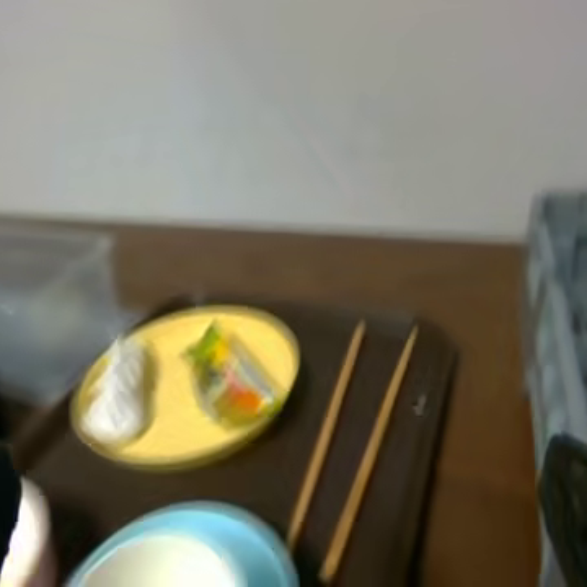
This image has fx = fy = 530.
How far are you from the light blue bowl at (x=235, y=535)? Measure from the fingertips. In centimetres, please.
about 18.0 centimetres
How far are you from the plate at (x=185, y=439)? Measure from the fingertips. In centimetres, please.
about 31.8 centimetres
